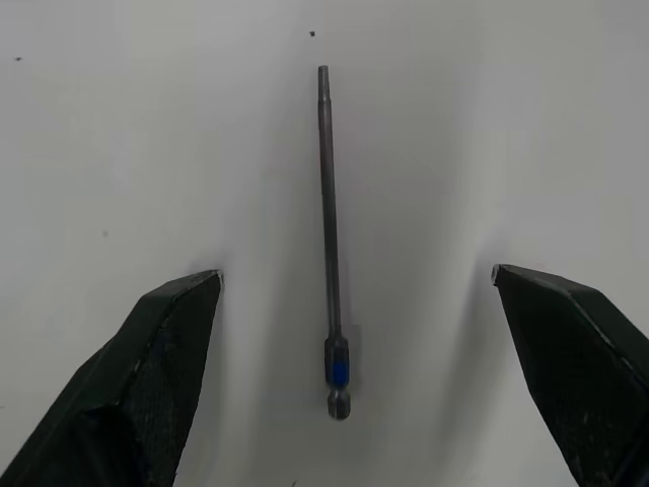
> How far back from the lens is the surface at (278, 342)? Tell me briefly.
The camera sees the surface at (278, 342) at a depth of 11.2 centimeters.
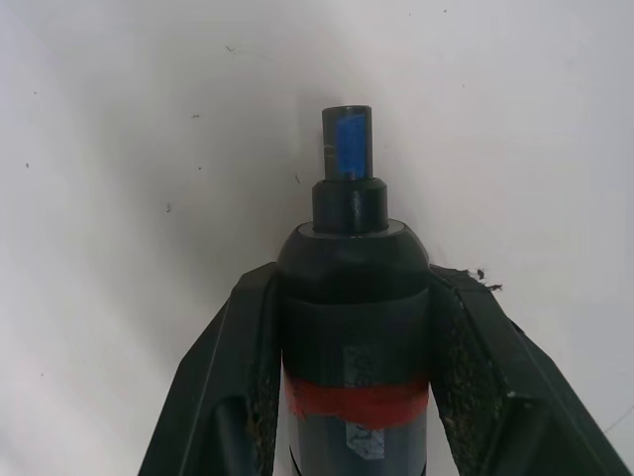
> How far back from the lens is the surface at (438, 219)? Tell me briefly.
The camera sees the surface at (438, 219) at a depth of 9.4 centimeters.
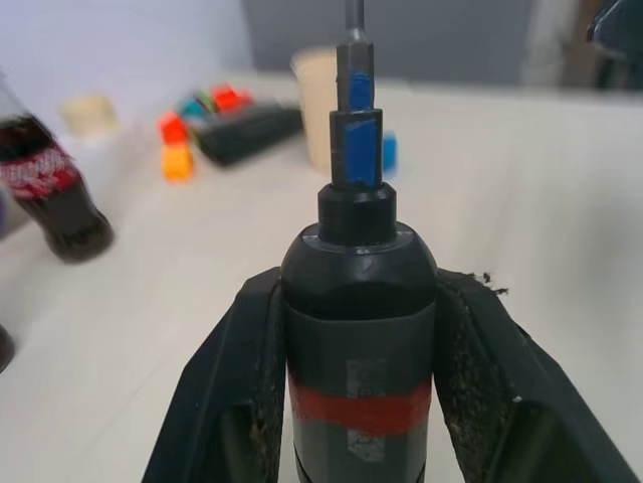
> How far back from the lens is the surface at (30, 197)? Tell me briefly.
The camera sees the surface at (30, 197) at a depth of 33.3 centimeters.
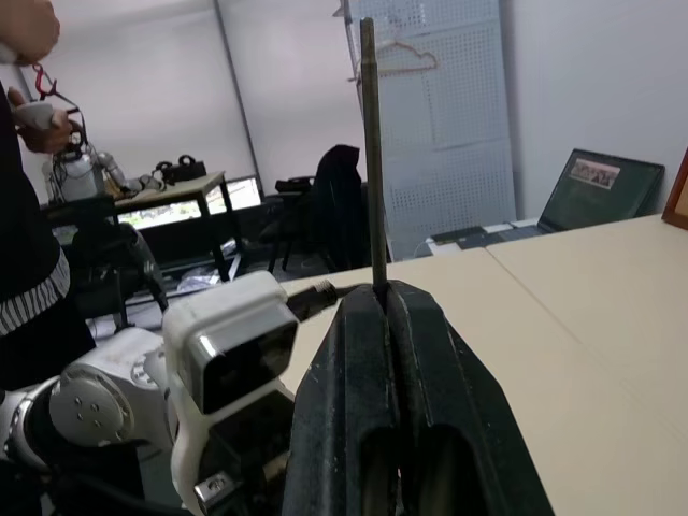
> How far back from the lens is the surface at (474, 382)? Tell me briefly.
The camera sees the surface at (474, 382) at a depth of 6.7 centimeters.
